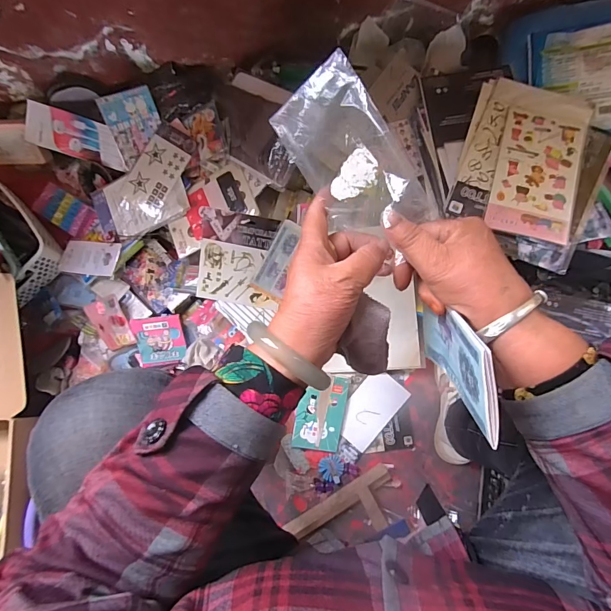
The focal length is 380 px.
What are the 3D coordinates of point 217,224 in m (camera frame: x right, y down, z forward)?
(-0.158, -0.147, 0.701)

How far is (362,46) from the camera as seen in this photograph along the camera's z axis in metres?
0.725

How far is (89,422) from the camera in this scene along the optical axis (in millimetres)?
307

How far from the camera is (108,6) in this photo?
63.5cm

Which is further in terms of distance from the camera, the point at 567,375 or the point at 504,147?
the point at 504,147

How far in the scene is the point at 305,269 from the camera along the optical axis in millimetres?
274

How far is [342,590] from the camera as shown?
238 mm

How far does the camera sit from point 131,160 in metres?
0.760

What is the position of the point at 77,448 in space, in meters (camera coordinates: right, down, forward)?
(-0.178, 0.112, 0.301)

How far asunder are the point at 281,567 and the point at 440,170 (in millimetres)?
602

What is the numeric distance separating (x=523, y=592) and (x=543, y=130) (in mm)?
658

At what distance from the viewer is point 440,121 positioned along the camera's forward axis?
658mm

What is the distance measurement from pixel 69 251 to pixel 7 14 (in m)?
0.387

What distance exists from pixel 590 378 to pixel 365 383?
53.9cm

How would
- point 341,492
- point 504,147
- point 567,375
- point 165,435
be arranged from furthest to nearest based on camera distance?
point 341,492
point 504,147
point 165,435
point 567,375

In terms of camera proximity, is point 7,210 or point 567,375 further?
point 7,210

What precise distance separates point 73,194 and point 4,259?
181mm

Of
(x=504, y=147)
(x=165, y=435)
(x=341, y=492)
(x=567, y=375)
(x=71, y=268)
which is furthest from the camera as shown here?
(x=71, y=268)

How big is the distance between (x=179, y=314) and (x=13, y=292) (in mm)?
270

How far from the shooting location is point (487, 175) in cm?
61.2

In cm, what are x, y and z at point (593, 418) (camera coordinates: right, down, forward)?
(16.7, 6.6, 21.7)

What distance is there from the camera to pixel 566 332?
0.237 metres
